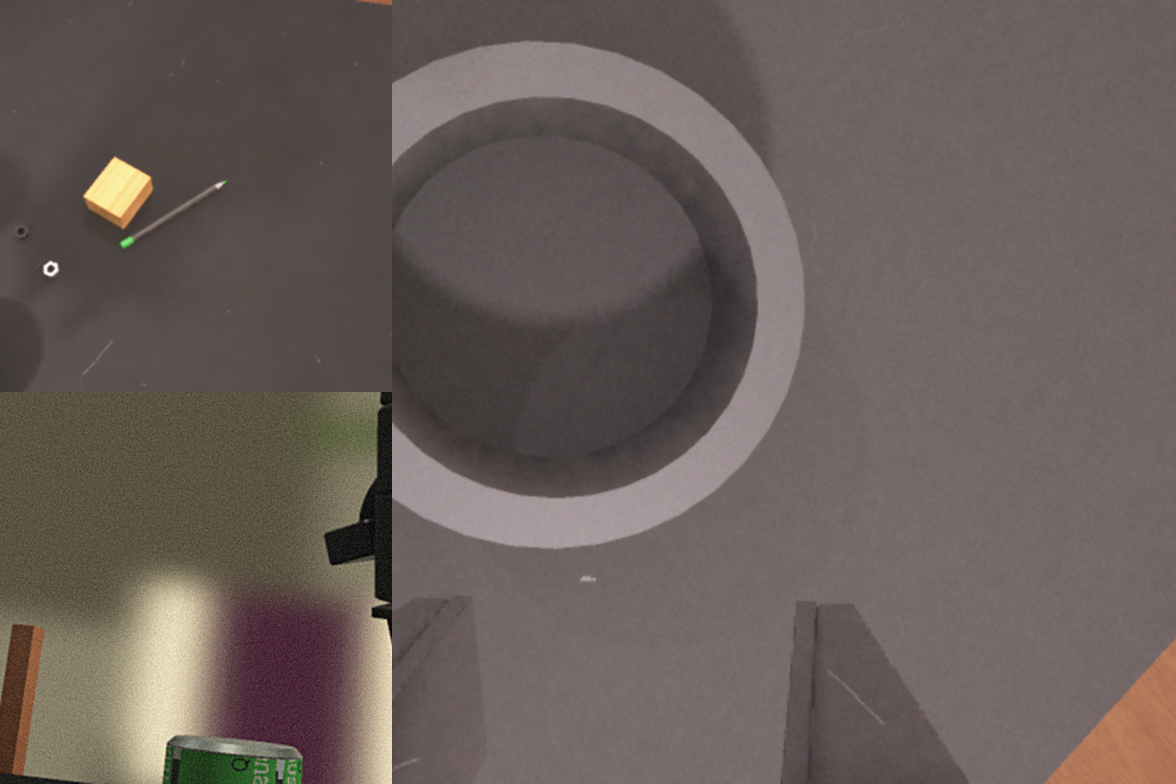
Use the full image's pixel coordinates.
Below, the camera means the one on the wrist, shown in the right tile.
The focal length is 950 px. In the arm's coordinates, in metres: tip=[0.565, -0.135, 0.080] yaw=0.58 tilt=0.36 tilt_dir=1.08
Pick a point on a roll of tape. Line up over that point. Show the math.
Roll of tape: pixel (471, 119)
Going straight down, the gripper lands at: (563, 437)
Gap right in the picture ~ -0.019 m
Gap up in the picture ~ 0.068 m
Picture right, in the arm's axes = (cos(yaw), sin(yaw)) = (cos(0.58), sin(0.58)) = (0.836, 0.548)
Picture up, in the arm's axes = (-sin(yaw), cos(yaw)) = (-0.548, 0.836)
Move = gap right * picture right + gap up * picture up = -0.019 * (0.836, 0.548) + 0.068 * (-0.548, 0.836) = (-0.053, 0.046) m
Goal = tip + move = (0.565, -0.135) + (-0.053, 0.046) = (0.512, -0.089) m
Length of the move = sqrt((-0.053)**2 + 0.046**2) = 0.070 m
Lined up to begin with (within 0.02 m)? 0.070 >= 0.02, so no
